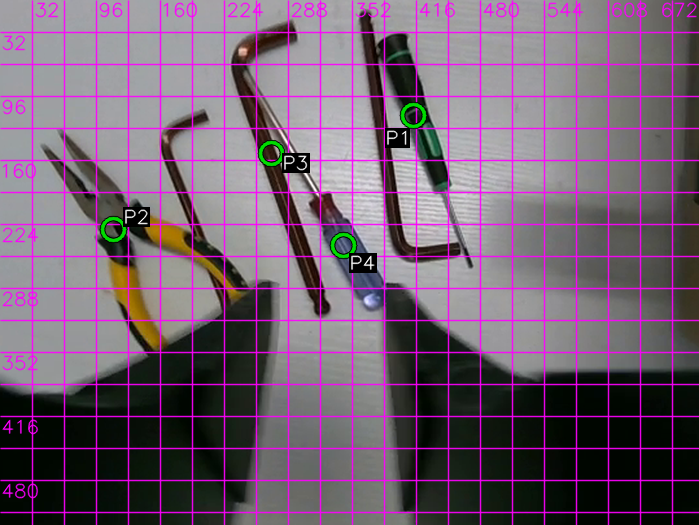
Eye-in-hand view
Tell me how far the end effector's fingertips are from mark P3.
0.178 m in a straight line.
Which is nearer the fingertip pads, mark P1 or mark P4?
Mark P4 is nearer.
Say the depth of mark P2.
About 0.301 m.
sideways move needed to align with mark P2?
Estimate: 0.133 m to the left.
